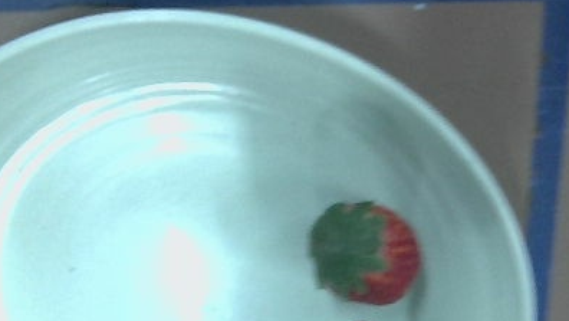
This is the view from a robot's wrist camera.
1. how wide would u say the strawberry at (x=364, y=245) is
3.1 cm
